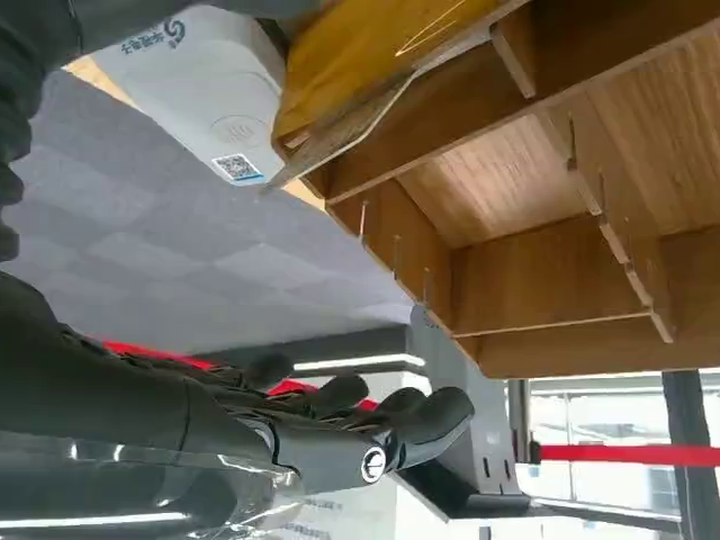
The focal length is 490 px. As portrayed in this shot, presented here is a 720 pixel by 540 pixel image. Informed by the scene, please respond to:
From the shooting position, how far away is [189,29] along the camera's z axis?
20.4cm

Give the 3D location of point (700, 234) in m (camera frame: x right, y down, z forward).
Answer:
(0.155, -0.016, 0.225)

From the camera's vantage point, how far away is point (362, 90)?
0.573 ft

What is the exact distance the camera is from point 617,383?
3522 mm

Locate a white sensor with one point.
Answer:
(207, 79)

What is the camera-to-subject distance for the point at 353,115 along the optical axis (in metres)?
0.168

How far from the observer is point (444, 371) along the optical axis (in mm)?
1344

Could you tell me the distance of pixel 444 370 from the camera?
134.7cm

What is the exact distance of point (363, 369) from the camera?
3.506 metres

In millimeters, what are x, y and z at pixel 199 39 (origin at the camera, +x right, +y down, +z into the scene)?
(-69, -99, 207)

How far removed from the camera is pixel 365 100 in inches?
6.70
